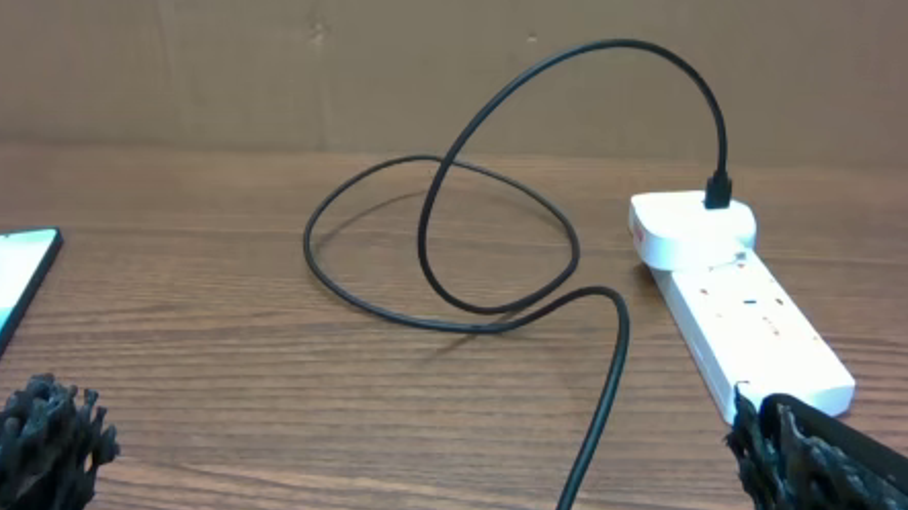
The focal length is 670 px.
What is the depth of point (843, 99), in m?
0.571
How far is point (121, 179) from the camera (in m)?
0.599
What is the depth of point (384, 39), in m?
0.597
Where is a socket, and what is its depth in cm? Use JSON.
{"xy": [743, 308], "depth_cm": 36.8}
